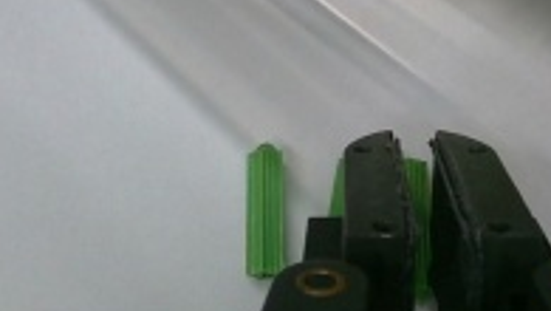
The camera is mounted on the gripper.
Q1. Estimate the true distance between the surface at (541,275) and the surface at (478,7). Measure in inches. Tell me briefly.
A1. Just about 3.0 inches.

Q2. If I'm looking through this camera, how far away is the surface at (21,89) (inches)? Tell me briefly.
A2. The camera is 5.6 inches from the surface at (21,89).

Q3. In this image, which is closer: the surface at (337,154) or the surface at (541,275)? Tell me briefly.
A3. That would be the surface at (541,275).

